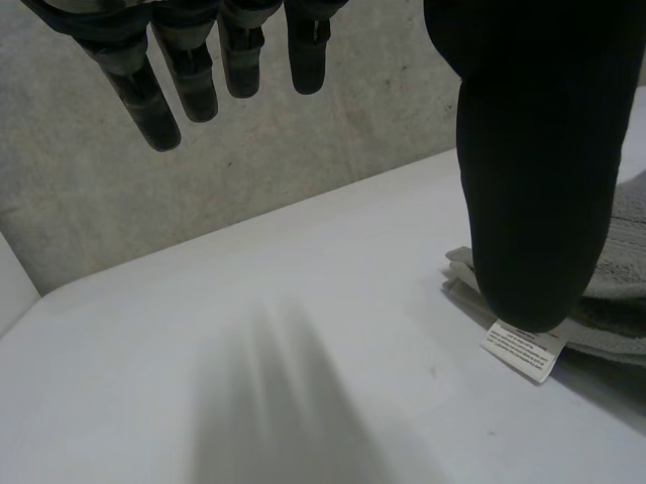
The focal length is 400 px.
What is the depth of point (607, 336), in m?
0.190
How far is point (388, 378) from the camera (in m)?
0.232
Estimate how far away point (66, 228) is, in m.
0.626
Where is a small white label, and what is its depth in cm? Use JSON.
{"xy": [532, 353], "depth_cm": 21.2}
